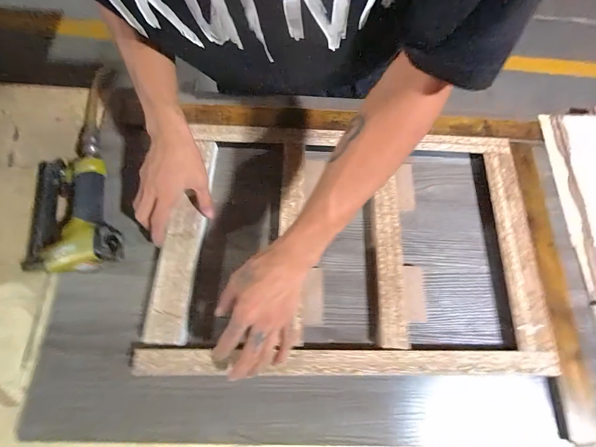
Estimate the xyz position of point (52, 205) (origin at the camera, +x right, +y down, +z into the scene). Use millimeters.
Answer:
(-395, -28, 482)

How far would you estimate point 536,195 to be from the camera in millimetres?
512

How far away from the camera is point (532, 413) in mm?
487

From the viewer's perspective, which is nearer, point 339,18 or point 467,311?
point 339,18

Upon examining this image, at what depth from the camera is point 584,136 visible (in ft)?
1.926

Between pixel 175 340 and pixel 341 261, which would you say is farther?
pixel 341 261

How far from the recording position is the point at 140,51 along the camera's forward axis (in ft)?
1.222

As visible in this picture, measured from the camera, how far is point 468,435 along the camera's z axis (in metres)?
0.508

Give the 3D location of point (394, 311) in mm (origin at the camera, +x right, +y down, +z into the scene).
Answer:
(138, 125, 428)

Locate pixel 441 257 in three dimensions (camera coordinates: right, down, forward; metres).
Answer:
(0.228, 0.053, 0.476)

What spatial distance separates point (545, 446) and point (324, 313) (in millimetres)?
400

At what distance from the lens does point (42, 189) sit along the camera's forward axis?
1.603 feet

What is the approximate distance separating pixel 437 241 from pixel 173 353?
1.393 feet

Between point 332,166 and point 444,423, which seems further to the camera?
point 444,423

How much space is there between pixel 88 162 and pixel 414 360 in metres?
0.577

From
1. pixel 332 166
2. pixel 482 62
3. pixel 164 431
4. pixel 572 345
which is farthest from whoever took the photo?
pixel 572 345

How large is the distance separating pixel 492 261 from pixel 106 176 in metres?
0.633

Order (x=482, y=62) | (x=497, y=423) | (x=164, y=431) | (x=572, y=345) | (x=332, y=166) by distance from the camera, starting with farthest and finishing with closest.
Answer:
(x=497, y=423) > (x=572, y=345) > (x=164, y=431) > (x=332, y=166) > (x=482, y=62)

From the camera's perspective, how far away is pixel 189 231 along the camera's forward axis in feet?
1.488

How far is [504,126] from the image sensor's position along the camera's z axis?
549mm

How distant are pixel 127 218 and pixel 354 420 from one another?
470 mm

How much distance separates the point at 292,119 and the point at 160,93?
0.231 m

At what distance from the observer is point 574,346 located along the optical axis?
426 mm
